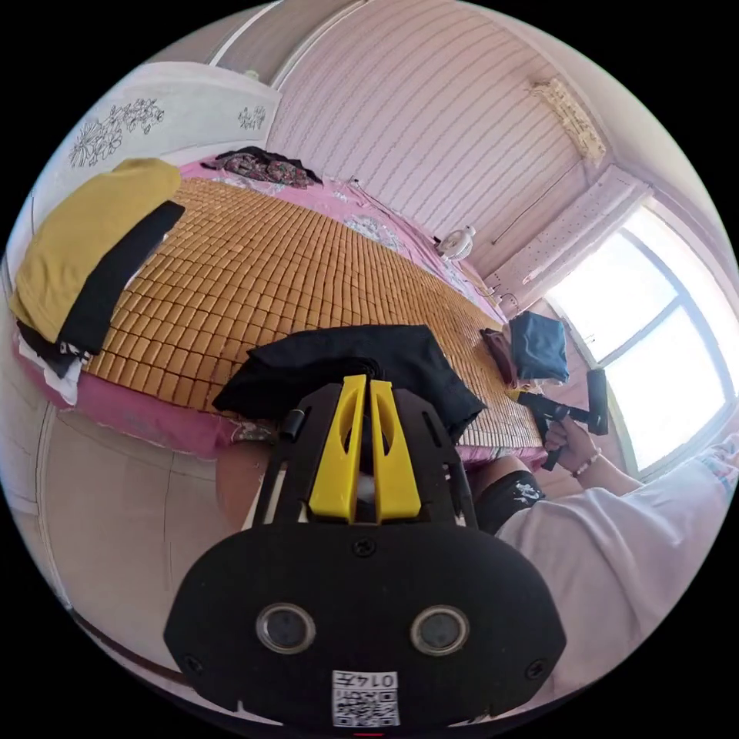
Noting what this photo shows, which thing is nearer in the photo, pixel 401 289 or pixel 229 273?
pixel 229 273

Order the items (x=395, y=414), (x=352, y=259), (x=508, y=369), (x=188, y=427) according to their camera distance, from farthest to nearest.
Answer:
1. (x=508, y=369)
2. (x=352, y=259)
3. (x=188, y=427)
4. (x=395, y=414)

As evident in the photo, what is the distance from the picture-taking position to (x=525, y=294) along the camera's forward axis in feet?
4.96

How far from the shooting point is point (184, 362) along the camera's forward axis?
0.20 meters

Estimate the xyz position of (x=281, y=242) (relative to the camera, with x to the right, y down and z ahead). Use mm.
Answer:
(-211, -313, 420)

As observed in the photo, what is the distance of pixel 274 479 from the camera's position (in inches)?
2.64

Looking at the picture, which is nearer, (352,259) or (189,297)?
(189,297)

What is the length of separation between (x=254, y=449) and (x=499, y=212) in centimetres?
228.5

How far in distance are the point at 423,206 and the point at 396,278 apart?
1.35m

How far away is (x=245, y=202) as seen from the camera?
17.44 inches

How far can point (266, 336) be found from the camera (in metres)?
0.29

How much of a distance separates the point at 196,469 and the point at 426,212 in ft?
6.93

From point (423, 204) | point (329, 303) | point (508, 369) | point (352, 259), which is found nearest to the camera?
point (329, 303)

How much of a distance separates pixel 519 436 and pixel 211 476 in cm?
93.7

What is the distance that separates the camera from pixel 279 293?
33.8cm

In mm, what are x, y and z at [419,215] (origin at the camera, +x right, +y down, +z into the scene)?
(388, -1328, 1463)

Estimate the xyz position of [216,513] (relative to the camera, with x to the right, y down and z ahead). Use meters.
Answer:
(-0.428, 0.378, 0.430)

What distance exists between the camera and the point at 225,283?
0.29 m

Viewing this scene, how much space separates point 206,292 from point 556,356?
40.03 inches

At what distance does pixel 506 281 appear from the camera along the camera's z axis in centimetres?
176.5

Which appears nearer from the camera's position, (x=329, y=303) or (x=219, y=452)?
(x=219, y=452)

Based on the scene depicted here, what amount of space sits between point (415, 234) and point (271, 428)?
1389 millimetres

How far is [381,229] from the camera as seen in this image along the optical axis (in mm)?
878
